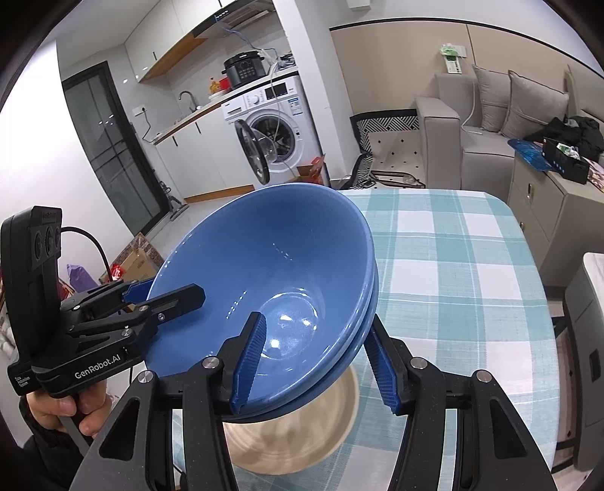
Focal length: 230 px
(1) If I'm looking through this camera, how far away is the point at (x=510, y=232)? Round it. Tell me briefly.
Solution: The camera is 34 cm from the point at (x=510, y=232).
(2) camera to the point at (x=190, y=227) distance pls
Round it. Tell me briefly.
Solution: Roughly 188 cm.
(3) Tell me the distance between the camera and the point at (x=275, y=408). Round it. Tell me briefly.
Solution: I'd estimate 8 cm.
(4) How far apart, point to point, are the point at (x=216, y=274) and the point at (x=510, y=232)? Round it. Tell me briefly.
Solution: Just about 51 cm.
